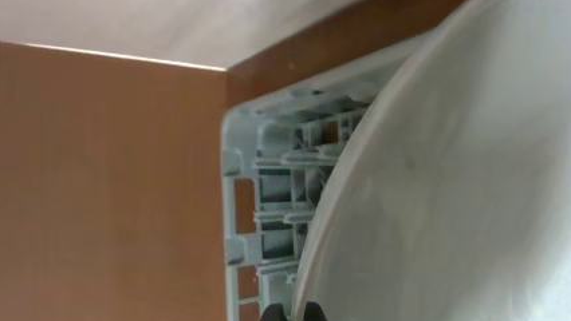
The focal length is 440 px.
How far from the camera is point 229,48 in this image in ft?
1.91

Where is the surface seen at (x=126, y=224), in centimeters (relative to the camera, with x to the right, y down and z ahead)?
(-21.3, 8.6, 58.8)

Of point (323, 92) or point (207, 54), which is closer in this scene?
point (323, 92)

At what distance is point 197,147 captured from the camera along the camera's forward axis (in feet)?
2.12

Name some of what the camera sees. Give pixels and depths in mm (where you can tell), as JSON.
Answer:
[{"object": "pale plate", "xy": [512, 199]}, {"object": "grey dishwasher rack", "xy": [272, 185], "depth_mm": 479}]

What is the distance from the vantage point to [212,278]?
650 millimetres

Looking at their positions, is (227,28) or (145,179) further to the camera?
(145,179)

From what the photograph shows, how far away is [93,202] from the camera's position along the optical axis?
567 mm

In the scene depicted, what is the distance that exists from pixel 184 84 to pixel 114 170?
0.516ft

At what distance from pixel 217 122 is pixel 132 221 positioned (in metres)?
0.19

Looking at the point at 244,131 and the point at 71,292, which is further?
the point at 71,292

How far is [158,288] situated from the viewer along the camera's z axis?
607mm

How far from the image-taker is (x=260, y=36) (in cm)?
54.2

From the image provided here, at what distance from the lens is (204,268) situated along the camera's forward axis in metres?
0.64

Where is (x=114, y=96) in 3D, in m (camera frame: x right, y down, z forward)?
(-0.226, -0.084, 0.585)

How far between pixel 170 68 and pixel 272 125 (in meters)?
0.24

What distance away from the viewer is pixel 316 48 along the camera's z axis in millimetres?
497

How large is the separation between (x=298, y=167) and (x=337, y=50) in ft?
0.44
